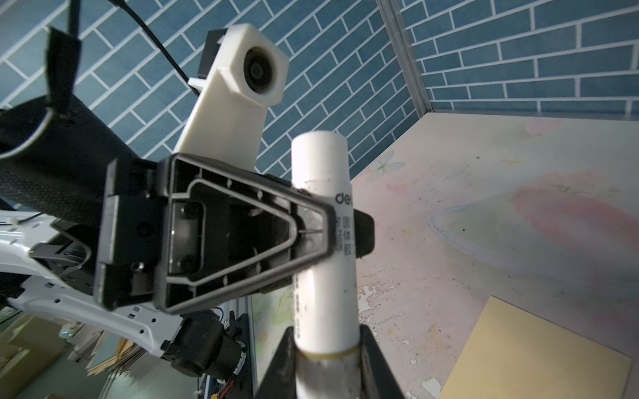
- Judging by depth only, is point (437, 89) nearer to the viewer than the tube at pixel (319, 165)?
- no
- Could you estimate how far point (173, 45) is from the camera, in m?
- 0.488 m
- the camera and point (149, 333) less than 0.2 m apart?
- no
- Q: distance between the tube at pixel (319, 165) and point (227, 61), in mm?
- 84 mm
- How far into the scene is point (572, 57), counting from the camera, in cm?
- 37.7 cm
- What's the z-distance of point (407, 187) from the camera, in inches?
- 20.6 in
